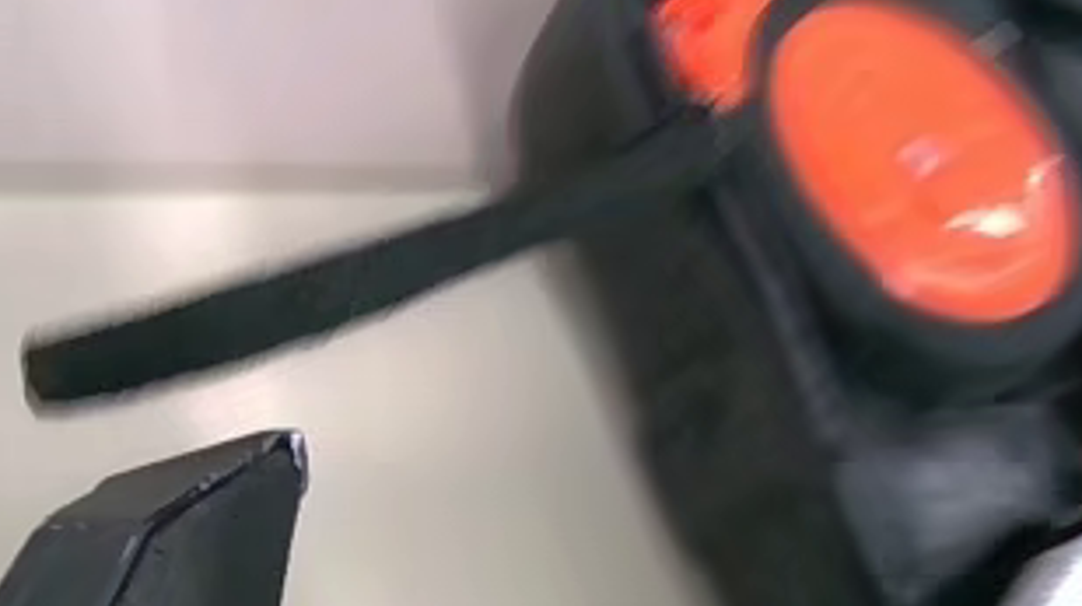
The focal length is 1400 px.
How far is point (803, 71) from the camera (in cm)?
16.4
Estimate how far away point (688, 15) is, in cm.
16.6
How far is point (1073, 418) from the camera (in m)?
0.181
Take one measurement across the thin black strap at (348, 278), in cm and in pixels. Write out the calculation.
True span: about 7.9 cm
Edges: (26, 391), (750, 138)
Span in pixels = sqrt((750 - 26)^2 + (391 - 138)^2) = 767 px
